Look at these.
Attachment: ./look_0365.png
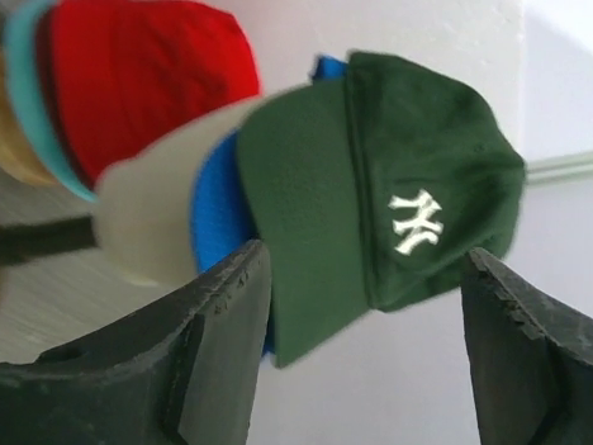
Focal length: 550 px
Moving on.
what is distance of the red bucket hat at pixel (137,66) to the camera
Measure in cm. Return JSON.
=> {"estimate_cm": 51.0}
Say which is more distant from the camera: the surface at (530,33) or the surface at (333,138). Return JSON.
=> {"estimate": "surface at (530,33)"}
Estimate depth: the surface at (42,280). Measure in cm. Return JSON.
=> {"estimate_cm": 63.6}
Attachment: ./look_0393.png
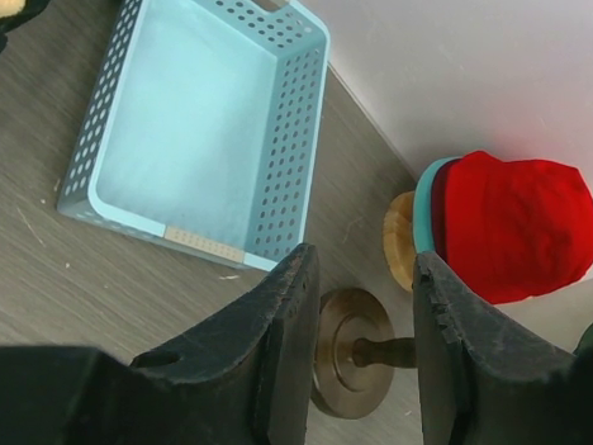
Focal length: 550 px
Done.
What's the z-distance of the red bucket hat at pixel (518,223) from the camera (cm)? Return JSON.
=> {"estimate_cm": 60.8}
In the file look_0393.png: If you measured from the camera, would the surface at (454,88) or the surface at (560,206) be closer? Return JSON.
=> {"estimate": "surface at (560,206)"}
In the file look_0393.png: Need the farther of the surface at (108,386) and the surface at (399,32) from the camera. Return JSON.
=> {"estimate": "surface at (399,32)"}
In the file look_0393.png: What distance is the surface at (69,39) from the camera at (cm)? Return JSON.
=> {"estimate_cm": 50.7}
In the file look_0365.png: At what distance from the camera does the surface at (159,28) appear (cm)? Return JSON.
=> {"estimate_cm": 51.4}
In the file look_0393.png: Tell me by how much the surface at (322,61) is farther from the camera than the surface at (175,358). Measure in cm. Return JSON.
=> {"estimate_cm": 53.1}
